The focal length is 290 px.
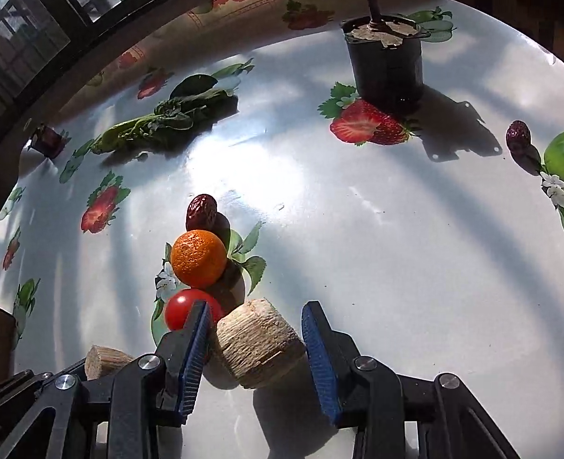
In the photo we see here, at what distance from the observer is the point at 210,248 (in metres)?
0.15

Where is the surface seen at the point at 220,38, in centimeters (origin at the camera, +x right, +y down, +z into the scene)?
(-9.1, -30.4, 37.6)

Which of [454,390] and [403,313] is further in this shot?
[403,313]

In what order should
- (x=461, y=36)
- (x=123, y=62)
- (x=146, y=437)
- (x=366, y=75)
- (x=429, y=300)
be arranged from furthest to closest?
1. (x=123, y=62)
2. (x=461, y=36)
3. (x=366, y=75)
4. (x=429, y=300)
5. (x=146, y=437)

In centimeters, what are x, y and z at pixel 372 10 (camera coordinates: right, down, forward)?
(7.2, -16.2, 16.2)

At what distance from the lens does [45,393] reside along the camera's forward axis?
0.168 ft

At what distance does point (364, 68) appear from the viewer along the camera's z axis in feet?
0.61

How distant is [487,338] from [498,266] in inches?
1.47

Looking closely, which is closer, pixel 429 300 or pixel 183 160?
pixel 429 300

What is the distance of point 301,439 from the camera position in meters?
0.11

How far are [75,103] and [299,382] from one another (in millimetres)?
654

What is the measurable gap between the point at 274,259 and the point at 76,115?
58.6cm

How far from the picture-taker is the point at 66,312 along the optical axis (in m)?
0.20

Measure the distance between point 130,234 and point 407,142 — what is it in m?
0.22

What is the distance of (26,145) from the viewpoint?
0.46m

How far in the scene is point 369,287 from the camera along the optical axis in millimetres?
137

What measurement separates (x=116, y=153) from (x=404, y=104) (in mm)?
322

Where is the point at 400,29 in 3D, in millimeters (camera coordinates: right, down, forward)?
(92, -147, 163)

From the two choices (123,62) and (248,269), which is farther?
(123,62)

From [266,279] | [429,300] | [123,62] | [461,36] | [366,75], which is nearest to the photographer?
[429,300]

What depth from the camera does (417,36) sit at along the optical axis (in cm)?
14.9

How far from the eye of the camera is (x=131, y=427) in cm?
4.9

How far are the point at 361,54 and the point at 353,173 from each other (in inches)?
3.60
